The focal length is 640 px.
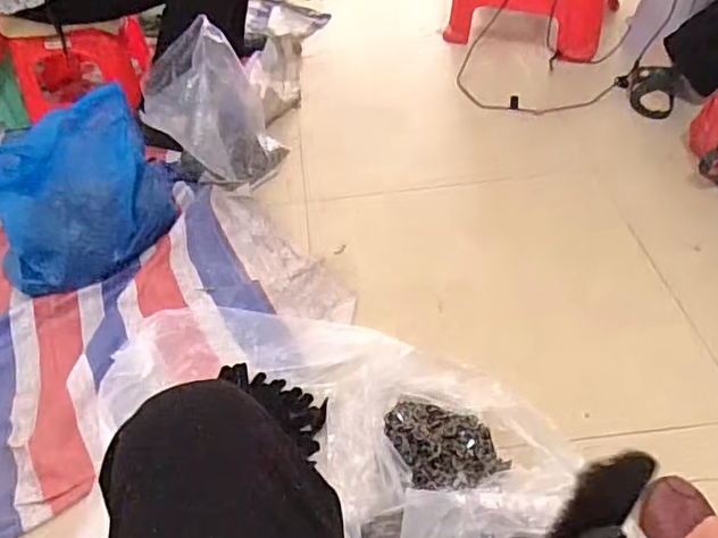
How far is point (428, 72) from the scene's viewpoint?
1706mm

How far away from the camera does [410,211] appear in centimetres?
133.6

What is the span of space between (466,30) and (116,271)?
1.203 metres

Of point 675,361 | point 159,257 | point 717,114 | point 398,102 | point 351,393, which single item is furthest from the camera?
point 398,102

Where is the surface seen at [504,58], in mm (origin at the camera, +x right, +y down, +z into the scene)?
(396, -574, 1755)

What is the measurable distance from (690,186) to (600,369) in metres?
0.429

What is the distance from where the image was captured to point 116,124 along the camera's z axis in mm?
1161

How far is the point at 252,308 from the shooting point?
43.72 inches

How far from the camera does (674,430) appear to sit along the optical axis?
982 millimetres

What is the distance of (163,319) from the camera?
1.048 m

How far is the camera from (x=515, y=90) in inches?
66.01

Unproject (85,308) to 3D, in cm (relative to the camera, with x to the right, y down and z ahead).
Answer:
(-49.9, 7.1, 114.5)

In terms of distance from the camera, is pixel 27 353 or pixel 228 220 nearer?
pixel 27 353

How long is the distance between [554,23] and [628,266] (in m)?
0.842

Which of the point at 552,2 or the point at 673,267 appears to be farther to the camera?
the point at 552,2

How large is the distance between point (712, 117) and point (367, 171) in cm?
71.5

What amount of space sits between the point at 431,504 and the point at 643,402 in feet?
1.635

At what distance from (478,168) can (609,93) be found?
445 mm

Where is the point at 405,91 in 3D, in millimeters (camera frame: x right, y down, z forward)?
(116, -453, 1632)

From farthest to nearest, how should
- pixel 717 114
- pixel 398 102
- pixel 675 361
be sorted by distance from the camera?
pixel 398 102 → pixel 717 114 → pixel 675 361

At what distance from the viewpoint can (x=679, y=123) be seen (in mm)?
1510

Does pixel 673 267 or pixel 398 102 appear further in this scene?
pixel 398 102

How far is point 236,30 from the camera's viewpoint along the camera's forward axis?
1.595m
